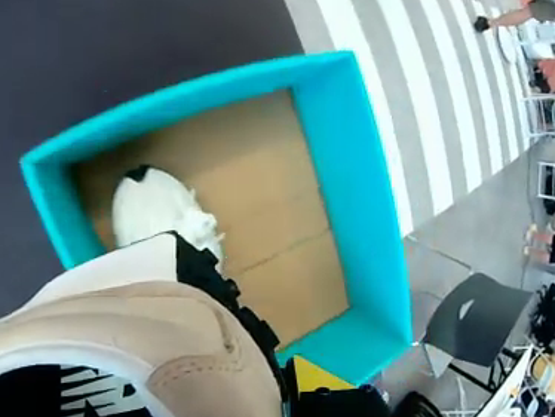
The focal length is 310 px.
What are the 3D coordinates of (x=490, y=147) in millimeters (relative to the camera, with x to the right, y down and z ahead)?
(1667, -526, 2020)

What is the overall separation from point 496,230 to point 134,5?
2.825 metres

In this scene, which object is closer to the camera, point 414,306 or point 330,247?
point 330,247

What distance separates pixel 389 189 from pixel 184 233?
0.208 metres

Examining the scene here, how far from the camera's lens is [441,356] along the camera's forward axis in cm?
122.1

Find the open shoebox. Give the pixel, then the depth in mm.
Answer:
(361,220), 373 mm

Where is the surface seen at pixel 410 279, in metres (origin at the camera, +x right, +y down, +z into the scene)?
(0.795, 0.408, 1.712)

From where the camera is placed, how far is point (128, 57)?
0.309m

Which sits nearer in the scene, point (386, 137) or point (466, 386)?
point (386, 137)

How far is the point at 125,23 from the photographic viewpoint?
0.299m

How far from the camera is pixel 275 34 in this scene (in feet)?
1.253

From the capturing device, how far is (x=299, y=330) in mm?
446

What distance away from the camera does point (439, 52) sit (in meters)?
1.656

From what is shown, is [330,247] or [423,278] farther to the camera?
[423,278]

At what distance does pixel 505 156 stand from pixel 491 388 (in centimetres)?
187.7

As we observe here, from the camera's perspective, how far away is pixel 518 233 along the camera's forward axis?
8.155ft

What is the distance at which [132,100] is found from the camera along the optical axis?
0.319 meters

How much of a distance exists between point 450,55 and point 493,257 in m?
1.699
